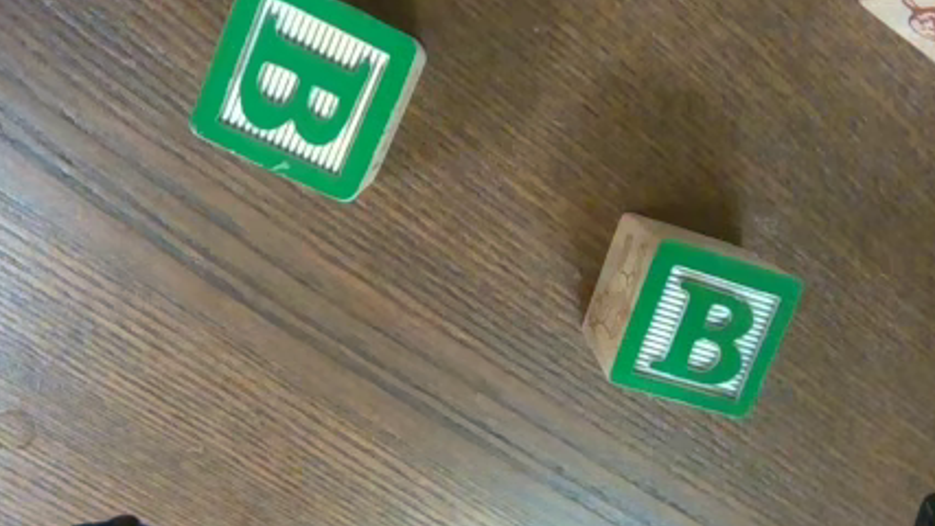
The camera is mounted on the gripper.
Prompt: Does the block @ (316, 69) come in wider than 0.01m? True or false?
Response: True.

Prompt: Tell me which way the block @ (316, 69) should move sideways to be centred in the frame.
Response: Right.

